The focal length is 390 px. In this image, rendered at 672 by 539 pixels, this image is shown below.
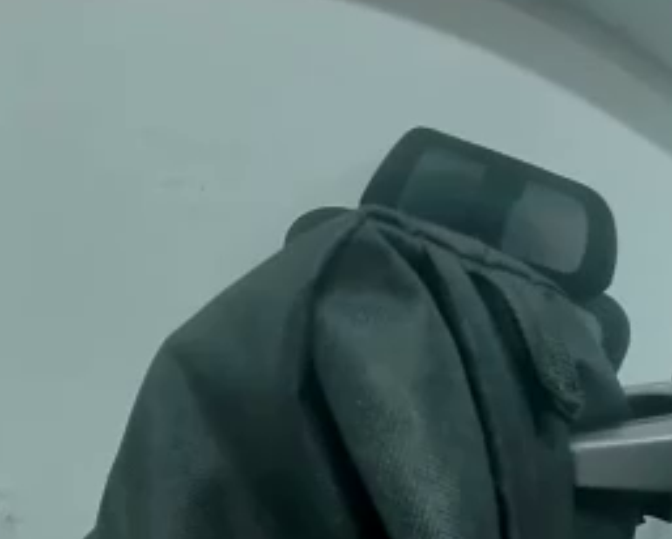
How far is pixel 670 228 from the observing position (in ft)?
2.06

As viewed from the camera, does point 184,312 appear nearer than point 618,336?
No

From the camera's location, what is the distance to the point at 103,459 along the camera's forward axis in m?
0.67

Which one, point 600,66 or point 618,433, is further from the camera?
point 600,66

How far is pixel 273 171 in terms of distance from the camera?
0.65 m

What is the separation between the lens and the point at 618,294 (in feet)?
2.07

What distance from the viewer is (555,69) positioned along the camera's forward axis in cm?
62.6

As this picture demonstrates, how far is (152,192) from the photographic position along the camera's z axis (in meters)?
0.65

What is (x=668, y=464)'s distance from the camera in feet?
0.41

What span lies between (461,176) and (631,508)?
50.6cm

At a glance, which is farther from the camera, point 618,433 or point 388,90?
point 388,90

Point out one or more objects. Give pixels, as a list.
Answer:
- bag (307, 469)

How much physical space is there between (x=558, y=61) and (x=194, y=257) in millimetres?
669

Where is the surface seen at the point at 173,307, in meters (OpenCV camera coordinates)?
(-0.260, 0.050, 0.659)

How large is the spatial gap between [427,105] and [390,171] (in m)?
0.19

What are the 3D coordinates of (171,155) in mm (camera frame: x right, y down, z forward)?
(-251, -179, 648)

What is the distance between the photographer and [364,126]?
0.64 m

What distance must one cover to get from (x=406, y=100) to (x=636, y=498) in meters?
0.63
